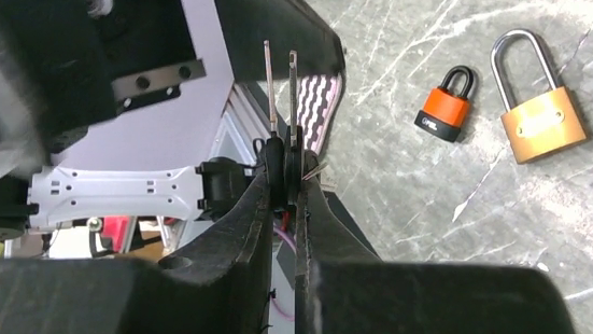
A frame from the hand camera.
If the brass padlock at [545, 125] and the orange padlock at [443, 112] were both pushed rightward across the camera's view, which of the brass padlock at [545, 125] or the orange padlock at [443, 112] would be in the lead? the brass padlock
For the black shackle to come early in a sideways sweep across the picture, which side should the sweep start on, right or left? right
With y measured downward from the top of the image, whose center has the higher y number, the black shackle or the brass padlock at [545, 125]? the brass padlock
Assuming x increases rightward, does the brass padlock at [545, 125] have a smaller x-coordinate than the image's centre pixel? no
